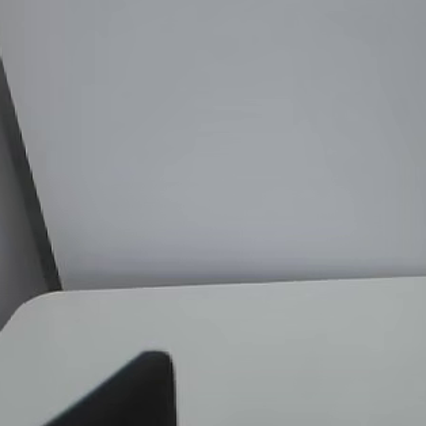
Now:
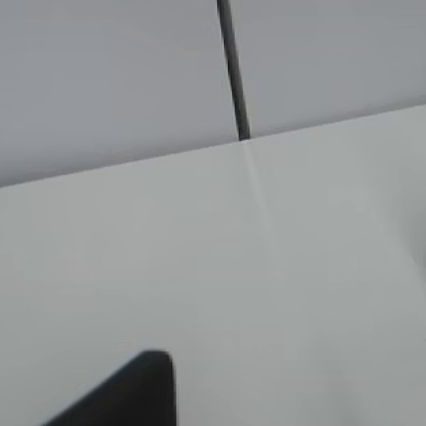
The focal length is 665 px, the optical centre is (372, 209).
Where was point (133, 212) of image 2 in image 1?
[390, 318]
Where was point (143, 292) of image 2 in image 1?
[395, 385]
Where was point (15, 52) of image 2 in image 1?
[331, 190]
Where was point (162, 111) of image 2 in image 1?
[418, 242]
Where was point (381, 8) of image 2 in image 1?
out of view
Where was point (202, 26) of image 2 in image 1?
out of view
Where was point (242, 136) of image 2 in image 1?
out of view
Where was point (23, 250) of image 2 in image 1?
[315, 333]
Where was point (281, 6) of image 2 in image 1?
out of view
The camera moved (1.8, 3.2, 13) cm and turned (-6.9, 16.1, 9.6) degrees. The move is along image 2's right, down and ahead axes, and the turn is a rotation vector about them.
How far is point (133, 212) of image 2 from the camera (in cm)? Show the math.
Match in image 1: (390, 318)
Lens distortion: small
Corrected for the turn = (390, 318) rotated by (6.9, -16.1, -9.6) degrees = (213, 250)
Disparity in x = 213 - 133 = 80 px
Pixels from centre = 213 - 372 = -159 px
Depth = (focal length * move right - pixels from centre * move ahead) / disparity = (665 * 1.8 - (-159) * 13) / 80 = (1197 - (-2067)) / 80 = 3264 / 80 = 40.8 cm
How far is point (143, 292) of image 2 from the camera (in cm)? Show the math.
Match in image 1: (395, 385)
Lens distortion: small
Corrected for the turn = (395, 385) rotated by (6.9, -16.1, -9.6) degrees = (230, 314)
Disparity in x = 230 - 143 = 87 px
Pixels from centre = 230 - 372 = -142 px
Depth = (focal length * move right - pixels from centre * move ahead) / disparity = (665 * 1.8 - (-142) * 13) / 87 = (1197 - (-1846)) / 87 = 3043 / 87 = 35.0 cm
